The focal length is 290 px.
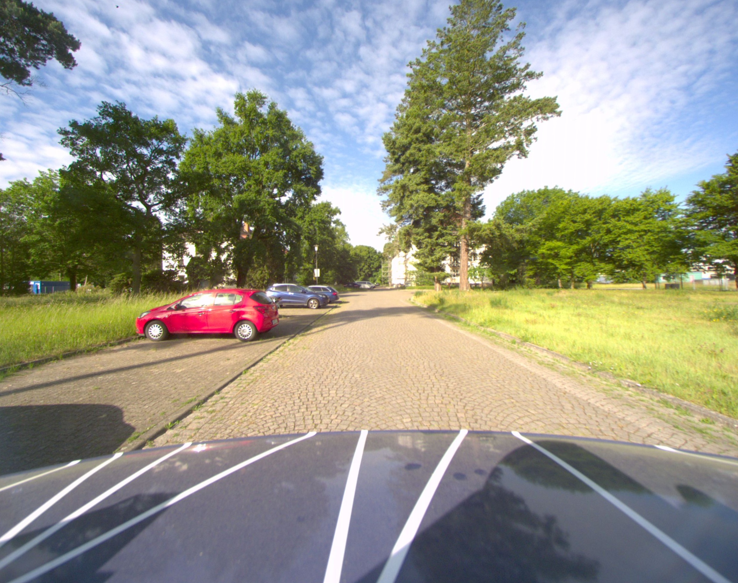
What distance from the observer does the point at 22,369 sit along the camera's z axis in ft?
18.8

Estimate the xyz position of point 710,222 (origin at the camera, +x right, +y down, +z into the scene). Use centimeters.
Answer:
(2594, -526, 2261)

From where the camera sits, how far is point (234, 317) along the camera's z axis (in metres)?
8.09

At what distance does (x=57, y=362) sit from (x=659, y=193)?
42.8 m

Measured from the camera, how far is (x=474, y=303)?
53.5 feet

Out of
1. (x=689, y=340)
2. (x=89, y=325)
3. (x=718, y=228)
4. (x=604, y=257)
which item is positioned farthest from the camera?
(x=604, y=257)

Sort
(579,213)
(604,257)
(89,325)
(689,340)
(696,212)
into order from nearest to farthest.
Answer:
(689,340) < (89,325) < (696,212) < (579,213) < (604,257)

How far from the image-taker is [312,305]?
18396mm

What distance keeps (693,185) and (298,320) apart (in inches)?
1235

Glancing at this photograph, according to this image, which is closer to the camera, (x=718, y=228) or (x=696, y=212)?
(x=718, y=228)

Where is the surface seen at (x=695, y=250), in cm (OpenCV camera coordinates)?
(2874, -366, 2624)

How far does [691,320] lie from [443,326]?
863 centimetres

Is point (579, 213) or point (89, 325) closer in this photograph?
point (89, 325)

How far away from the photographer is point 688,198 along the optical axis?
2352cm

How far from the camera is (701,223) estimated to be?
2359 centimetres

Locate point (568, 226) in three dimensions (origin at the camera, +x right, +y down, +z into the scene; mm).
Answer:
(22408, -7279, 33163)

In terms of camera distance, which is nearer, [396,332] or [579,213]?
[396,332]

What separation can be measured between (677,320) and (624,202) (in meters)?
27.3

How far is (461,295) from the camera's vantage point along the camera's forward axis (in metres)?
22.2

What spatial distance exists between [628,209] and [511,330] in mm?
31383

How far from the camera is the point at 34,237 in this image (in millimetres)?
33615

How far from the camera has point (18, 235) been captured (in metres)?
35.0

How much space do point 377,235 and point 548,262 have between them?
796 inches
